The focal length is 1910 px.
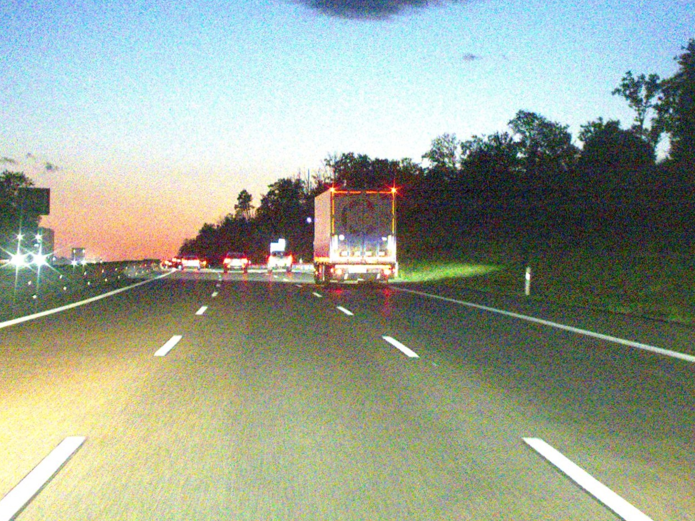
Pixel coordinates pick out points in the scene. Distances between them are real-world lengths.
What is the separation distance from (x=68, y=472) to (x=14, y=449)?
1.46 m

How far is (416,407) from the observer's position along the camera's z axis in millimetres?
16655

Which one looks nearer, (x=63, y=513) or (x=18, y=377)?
(x=63, y=513)

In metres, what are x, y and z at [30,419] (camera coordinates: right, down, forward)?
(-2.58, 1.29, 15.43)

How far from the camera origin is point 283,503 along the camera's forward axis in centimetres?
1072

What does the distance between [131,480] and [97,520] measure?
1581mm

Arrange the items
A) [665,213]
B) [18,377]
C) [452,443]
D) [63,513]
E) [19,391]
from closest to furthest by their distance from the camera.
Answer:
[63,513] < [452,443] < [19,391] < [18,377] < [665,213]

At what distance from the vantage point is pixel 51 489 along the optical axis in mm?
11166

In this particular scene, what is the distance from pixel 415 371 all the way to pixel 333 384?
7.24 ft

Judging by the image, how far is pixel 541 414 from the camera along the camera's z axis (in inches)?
631

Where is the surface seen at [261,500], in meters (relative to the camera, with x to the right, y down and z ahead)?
(-0.49, 1.35, 10.78)

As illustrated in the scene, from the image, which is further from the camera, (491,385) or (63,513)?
(491,385)

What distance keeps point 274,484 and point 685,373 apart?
10.3m

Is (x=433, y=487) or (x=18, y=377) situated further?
(x=18, y=377)

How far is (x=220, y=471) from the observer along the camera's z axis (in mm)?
12075

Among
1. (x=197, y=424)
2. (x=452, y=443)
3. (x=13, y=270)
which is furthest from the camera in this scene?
(x=13, y=270)

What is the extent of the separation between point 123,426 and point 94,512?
479cm

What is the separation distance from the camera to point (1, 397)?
1731cm

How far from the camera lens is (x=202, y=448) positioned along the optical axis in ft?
44.5

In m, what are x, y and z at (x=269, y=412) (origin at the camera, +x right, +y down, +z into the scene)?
(-0.67, 1.28, 16.20)

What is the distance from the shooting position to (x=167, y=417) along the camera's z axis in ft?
51.3

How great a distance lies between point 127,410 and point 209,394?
173 centimetres

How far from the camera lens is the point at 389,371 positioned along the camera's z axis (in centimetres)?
2130
